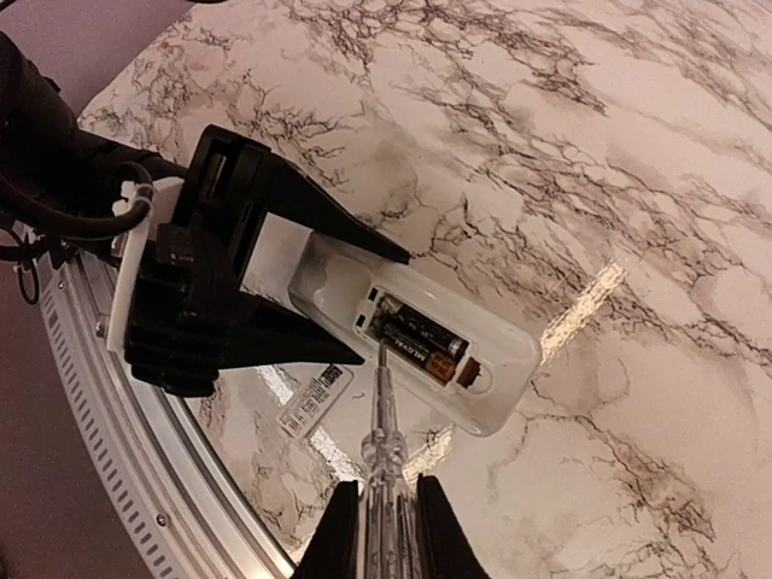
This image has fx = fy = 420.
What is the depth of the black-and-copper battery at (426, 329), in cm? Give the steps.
Actual span ≈ 4.3 cm
Edges: (381, 302), (464, 353)
Span in the image = √((464 − 381)² + (353 − 302)²) = 97 px
Distance from the camera = focal length × actual span / span in the image = 420 × 4.3 / 97 = 18.6 cm
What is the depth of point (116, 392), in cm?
30.7
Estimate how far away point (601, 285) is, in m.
0.234
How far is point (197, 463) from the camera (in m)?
0.269
